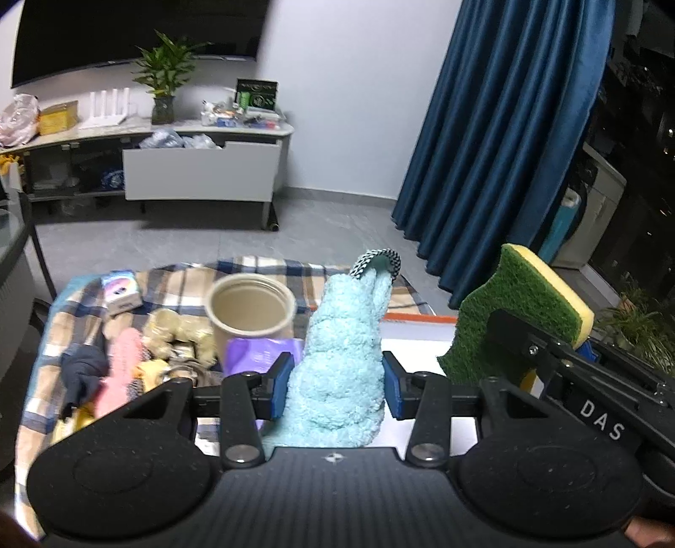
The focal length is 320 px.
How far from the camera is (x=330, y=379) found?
4.33 inches

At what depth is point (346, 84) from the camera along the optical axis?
1266mm

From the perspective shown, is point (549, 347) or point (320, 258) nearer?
point (549, 347)

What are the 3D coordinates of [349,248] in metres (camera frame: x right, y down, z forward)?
(0.052, -0.170, 1.349)

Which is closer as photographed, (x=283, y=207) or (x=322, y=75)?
(x=322, y=75)

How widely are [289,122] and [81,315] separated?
1322mm

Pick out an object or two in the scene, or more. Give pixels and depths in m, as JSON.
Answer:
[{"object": "TV cabinet", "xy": [198, 168], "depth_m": 0.964}, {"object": "purple bag", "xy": [257, 354], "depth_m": 0.243}, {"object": "plaid cloth", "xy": [177, 287], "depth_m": 0.397}, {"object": "small box", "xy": [122, 290], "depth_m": 0.336}, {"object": "beige cup", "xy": [250, 307], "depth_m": 0.319}, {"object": "fluffy light-blue cloth", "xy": [341, 358], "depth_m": 0.117}]

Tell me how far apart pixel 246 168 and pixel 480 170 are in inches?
33.15

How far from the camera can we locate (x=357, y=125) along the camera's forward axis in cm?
142.2

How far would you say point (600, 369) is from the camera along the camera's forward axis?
0.08m

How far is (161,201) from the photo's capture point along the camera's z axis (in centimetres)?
130.6

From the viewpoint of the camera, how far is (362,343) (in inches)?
4.90

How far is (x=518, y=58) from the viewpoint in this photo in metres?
0.74

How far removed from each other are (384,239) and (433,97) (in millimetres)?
753

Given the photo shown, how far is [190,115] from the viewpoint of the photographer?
117.3 centimetres

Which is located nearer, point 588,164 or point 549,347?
point 549,347

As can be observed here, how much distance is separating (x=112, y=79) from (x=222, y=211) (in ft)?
2.90

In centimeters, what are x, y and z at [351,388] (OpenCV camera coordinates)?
(0.5, 3.6, 10.9)
